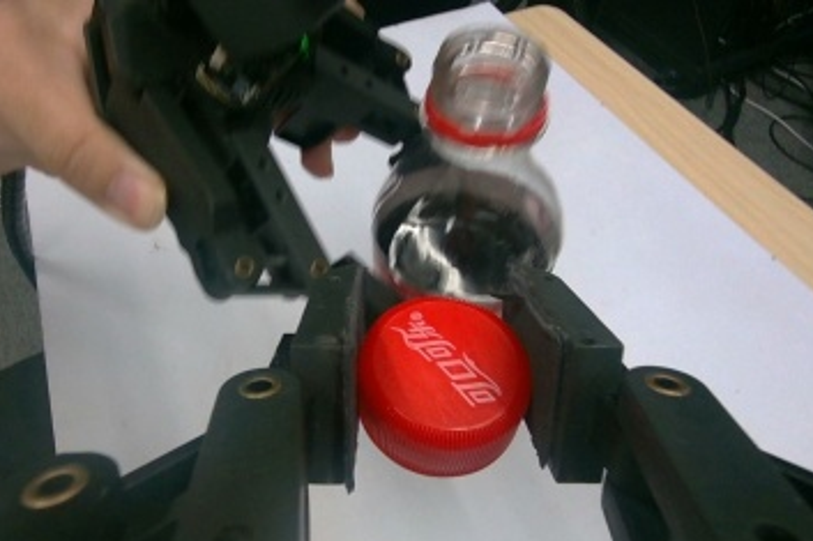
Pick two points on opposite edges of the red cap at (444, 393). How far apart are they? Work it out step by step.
True size: about 3.1 cm
Endpoints: (444, 298), (444, 475)
Size in the image = 475 - 298 = 177 px
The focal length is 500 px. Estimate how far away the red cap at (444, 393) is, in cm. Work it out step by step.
Depth = focal length * true size / size in the image = 500 * 3.1 / 177 = 8.8 cm
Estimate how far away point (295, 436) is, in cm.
6.1
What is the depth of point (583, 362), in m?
0.074
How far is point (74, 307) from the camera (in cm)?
33.3
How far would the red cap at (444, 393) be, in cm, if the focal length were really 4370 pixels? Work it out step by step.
Depth = focal length * true size / size in the image = 4370 * 3.1 / 177 = 76.5 cm
